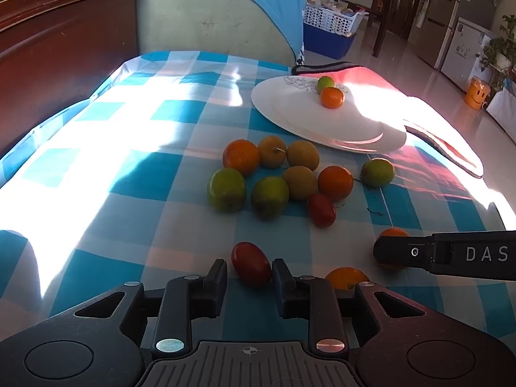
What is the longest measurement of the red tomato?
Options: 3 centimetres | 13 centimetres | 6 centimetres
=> 3 centimetres
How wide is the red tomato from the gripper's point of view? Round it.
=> 2 centimetres.
